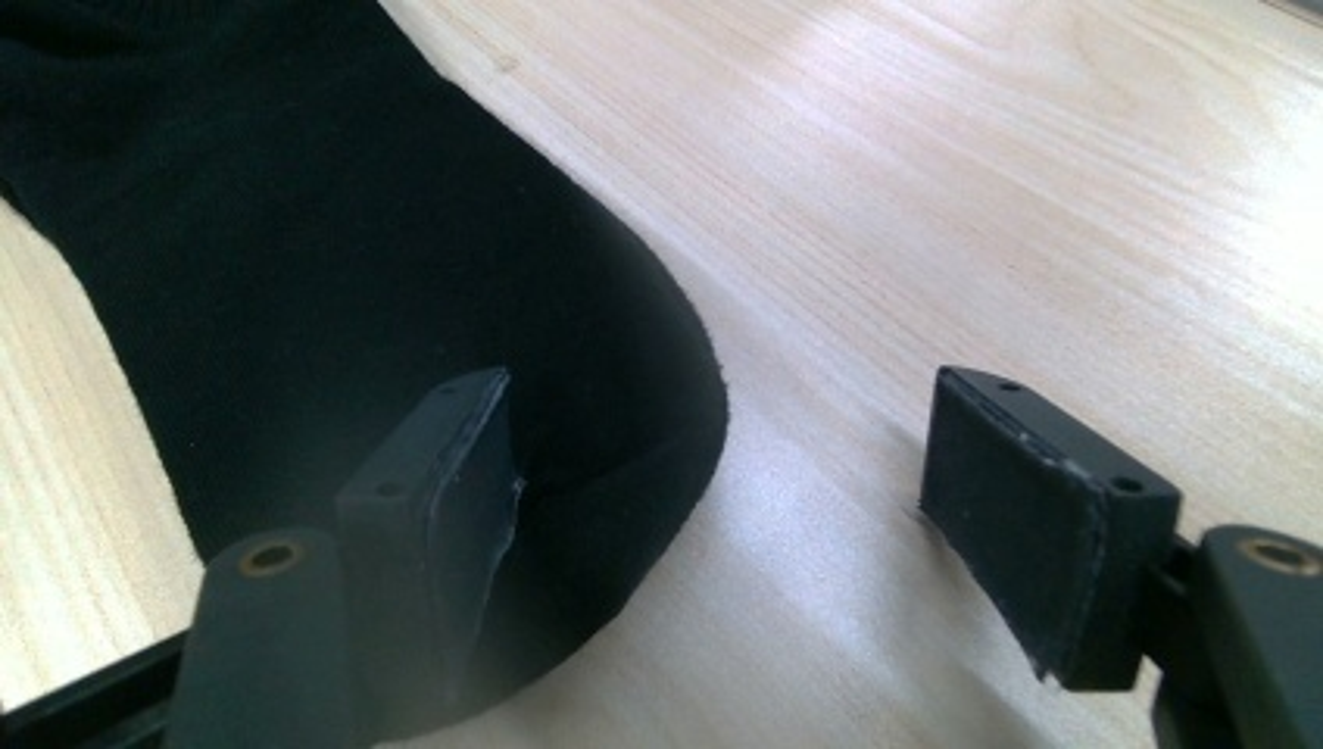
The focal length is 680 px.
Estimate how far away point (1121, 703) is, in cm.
8.6
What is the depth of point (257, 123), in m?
0.150
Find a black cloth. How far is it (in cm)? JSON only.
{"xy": [332, 248], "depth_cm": 12.3}
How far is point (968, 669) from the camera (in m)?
0.096
